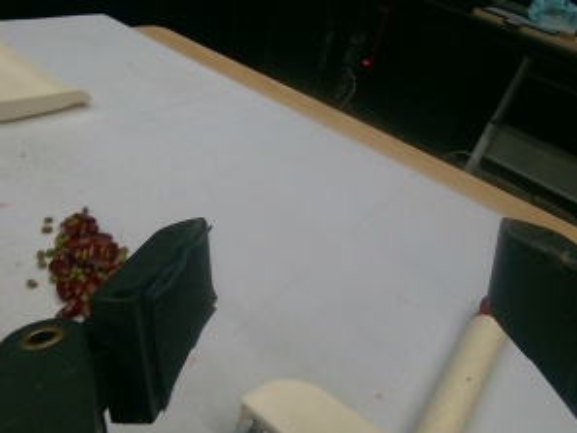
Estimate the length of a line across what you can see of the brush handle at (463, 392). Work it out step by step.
Physical size ≈ 2.2 cm
Opposite edges: (440, 381), (477, 398)
Apparent size = √((477 - 440)² + (398 - 381)²) = 41 px
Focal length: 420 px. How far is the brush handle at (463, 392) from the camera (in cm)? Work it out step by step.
Distance from the camera = focal length × physical size / apparent size = 420 × 2.2 / 41 = 22.5 cm
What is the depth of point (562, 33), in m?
1.045
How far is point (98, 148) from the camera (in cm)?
34.9
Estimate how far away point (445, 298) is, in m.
0.303
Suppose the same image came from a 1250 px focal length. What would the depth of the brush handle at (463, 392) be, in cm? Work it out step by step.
Distance from the camera = focal length × physical size / apparent size = 1250 × 2.2 / 41 = 67.1 cm
